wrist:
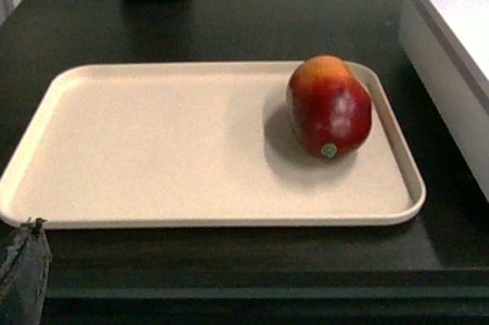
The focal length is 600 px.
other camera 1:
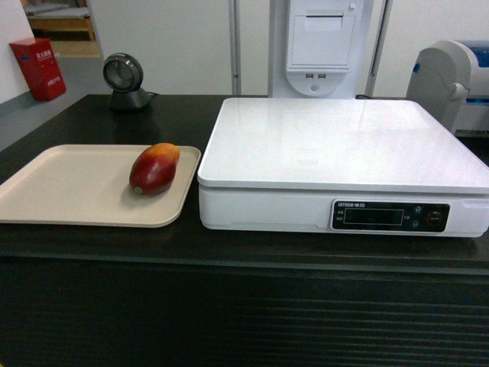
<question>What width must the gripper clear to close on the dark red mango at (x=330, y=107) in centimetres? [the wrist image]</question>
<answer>6.1 centimeters</answer>
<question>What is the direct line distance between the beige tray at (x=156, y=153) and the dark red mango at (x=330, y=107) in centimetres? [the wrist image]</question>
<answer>14.3 centimeters</answer>
